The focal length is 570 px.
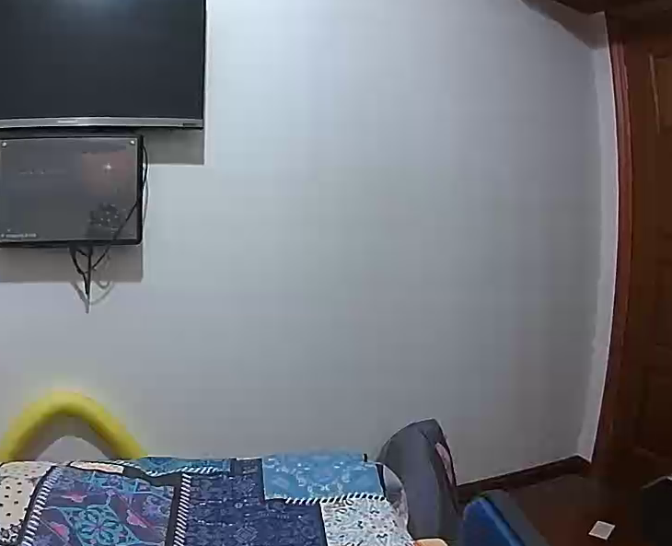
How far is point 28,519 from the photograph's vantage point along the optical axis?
598 millimetres

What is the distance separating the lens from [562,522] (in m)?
1.891

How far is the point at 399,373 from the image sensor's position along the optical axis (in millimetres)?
1841

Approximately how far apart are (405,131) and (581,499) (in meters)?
1.598

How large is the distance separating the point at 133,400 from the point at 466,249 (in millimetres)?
1193

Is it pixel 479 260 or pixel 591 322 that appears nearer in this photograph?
pixel 479 260

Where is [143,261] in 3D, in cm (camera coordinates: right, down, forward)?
(-51.4, -3.7, 146.3)

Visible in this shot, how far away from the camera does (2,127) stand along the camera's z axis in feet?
3.980

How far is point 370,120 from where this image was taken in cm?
173.9

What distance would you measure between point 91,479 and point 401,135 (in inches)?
55.53

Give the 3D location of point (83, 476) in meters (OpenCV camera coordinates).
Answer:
(-0.367, 0.298, 0.737)

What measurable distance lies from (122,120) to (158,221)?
294 millimetres

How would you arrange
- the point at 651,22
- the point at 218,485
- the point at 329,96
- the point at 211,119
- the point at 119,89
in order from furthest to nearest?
the point at 651,22 > the point at 329,96 > the point at 211,119 > the point at 119,89 > the point at 218,485

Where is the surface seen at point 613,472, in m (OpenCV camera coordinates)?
(1.227, 0.800, 2.124)

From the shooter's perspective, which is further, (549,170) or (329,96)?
(549,170)

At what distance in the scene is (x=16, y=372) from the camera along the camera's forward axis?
1.321m

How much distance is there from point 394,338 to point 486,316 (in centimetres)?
39.9

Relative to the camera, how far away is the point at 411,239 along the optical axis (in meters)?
1.826

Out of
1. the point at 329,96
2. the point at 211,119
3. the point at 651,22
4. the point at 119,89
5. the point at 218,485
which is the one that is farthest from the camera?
the point at 651,22

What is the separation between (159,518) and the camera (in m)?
0.706

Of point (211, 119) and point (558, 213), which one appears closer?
point (211, 119)

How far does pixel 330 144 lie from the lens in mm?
1683

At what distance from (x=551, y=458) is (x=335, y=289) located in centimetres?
132.2
